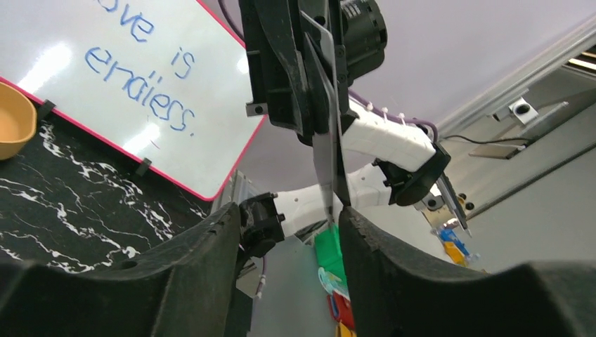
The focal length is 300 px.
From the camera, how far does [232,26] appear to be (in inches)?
23.86

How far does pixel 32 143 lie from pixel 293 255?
0.580 metres

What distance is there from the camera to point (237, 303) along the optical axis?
0.520m

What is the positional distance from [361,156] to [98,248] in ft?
1.944

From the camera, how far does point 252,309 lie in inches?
21.36

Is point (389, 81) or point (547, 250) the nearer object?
point (389, 81)

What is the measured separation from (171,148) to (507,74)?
76.8 cm

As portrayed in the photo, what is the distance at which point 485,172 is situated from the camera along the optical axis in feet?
9.881

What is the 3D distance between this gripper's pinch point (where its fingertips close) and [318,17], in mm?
124

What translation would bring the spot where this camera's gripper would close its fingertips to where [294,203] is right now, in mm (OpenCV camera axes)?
(6, 35, 355)

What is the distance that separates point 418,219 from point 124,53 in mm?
2892

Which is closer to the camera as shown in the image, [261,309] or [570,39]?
[261,309]

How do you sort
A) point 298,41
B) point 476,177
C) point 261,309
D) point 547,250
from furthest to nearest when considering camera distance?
point 476,177 → point 547,250 → point 261,309 → point 298,41

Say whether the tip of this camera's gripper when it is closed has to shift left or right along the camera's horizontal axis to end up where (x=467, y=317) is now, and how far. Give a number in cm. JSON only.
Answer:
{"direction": "right", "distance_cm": 3.0}

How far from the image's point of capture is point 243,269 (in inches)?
22.86

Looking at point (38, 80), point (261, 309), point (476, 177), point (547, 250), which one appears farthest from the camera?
point (476, 177)

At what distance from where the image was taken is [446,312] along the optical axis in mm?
51

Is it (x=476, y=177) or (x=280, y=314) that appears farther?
(x=476, y=177)

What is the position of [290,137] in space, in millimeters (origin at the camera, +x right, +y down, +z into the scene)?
(-5, -84, 766)

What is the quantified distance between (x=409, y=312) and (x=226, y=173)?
56.3 centimetres

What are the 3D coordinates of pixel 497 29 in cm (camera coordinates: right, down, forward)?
(44.6, -30.9, 65.3)

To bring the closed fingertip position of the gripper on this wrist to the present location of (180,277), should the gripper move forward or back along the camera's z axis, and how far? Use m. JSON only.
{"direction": "back", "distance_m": 0.077}

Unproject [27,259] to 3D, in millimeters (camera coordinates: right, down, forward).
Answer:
(-282, 94, 320)

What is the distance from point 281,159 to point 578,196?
9.527ft

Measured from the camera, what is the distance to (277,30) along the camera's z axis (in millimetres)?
190

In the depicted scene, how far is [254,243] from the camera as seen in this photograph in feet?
1.619

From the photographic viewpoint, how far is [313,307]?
708mm
